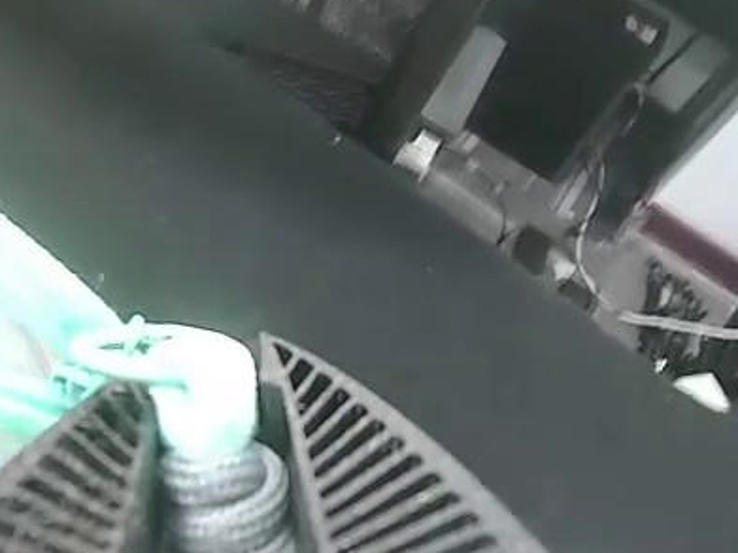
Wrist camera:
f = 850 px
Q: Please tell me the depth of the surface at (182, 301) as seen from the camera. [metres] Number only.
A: 0.411
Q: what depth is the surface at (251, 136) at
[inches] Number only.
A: 19.7
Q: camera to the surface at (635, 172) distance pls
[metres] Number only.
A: 2.019
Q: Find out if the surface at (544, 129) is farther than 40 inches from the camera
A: Yes.
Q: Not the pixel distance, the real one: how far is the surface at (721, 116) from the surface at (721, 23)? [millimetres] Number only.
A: 205
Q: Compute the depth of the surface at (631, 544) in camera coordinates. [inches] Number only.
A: 16.8
